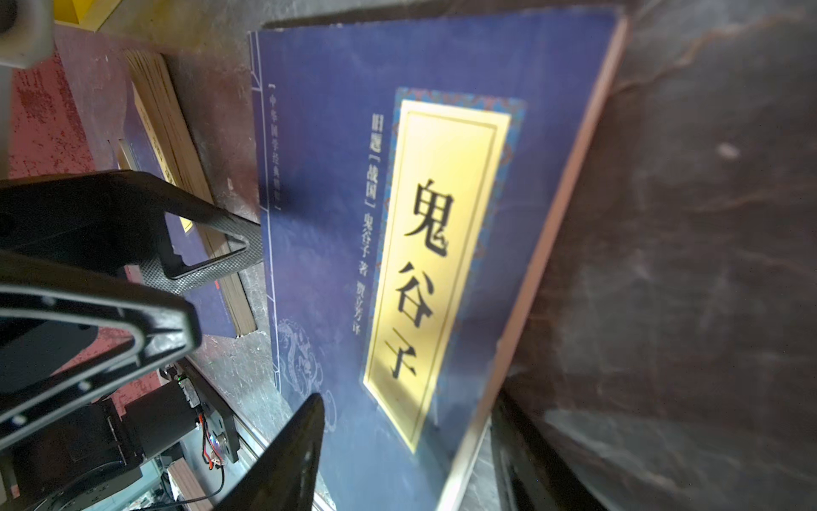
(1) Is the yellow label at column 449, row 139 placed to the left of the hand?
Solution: no
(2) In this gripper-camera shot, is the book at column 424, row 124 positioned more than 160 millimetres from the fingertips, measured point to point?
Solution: no
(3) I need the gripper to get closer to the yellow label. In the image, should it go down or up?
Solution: up
